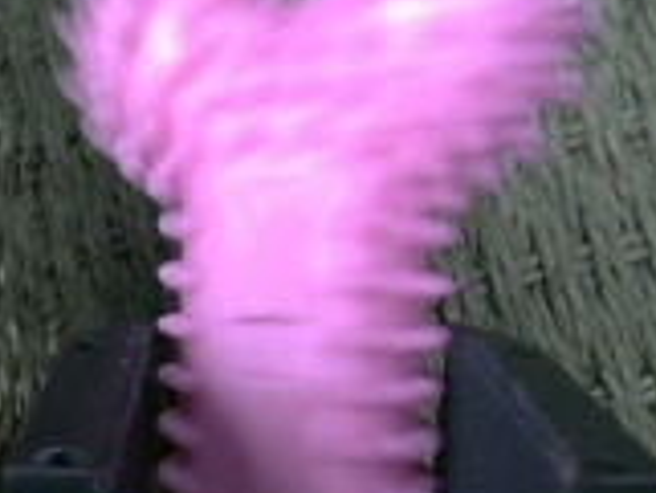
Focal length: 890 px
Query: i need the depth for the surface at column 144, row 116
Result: Estimated at 8 centimetres.
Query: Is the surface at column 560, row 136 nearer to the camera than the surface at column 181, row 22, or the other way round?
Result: Pretty sure it's the surface at column 181, row 22.
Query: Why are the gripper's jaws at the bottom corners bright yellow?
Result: They aren't yellow; they're black.
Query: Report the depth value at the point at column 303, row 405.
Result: I'd estimate 7 centimetres.
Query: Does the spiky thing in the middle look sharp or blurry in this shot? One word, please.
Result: Blurry
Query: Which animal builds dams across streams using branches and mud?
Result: The beaver
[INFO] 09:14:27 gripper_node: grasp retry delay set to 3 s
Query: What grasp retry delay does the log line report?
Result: 3 s
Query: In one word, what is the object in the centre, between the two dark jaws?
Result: Toy
